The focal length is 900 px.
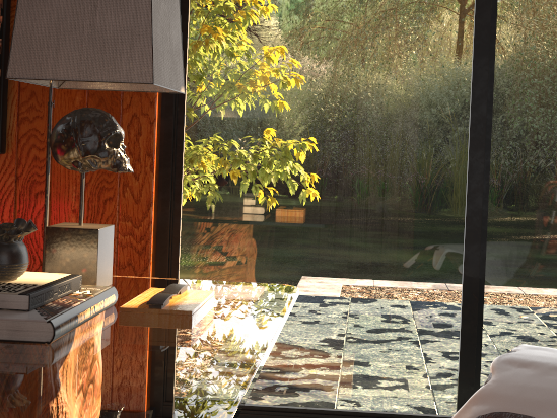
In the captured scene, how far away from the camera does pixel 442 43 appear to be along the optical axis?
301 cm

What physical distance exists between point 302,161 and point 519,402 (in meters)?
1.47

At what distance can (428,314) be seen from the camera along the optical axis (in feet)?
10.1

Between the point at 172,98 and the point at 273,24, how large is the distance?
1.41 feet

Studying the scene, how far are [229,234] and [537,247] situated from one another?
106 centimetres

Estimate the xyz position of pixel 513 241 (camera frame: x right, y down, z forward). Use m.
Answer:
(0.81, 0.11, 3.08)

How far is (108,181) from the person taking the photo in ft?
10.1

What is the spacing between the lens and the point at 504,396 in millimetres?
1811

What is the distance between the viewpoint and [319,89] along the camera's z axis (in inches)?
121

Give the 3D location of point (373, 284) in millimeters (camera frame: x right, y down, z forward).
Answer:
(328, 259, 3091)

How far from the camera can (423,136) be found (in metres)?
3.04

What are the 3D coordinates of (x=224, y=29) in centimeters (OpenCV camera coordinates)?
(-18, -62, 309)

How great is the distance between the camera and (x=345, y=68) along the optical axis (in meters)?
3.05

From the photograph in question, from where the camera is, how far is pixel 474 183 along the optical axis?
3.03m

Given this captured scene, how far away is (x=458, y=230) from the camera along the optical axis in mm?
3049

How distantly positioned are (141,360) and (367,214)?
176cm

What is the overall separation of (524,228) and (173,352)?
1897 mm

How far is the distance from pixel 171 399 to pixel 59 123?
100cm
